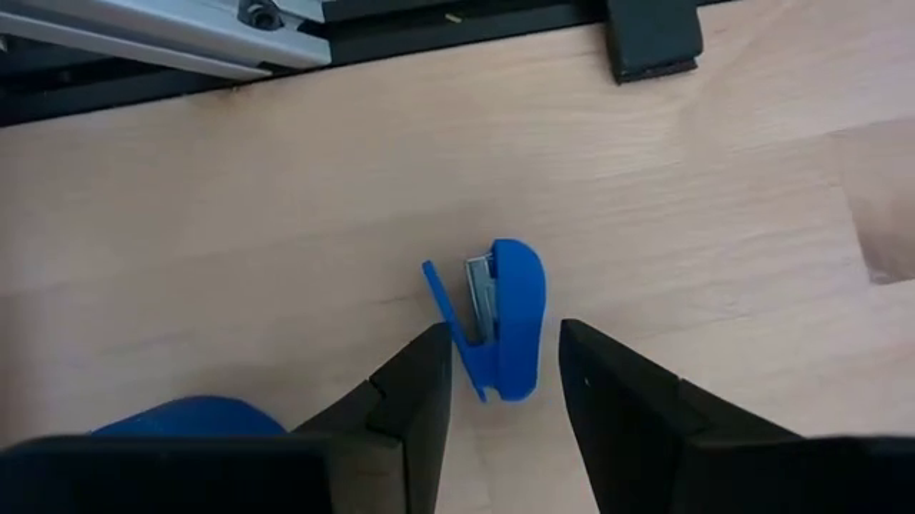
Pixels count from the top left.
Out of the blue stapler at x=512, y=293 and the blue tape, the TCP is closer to the blue stapler.
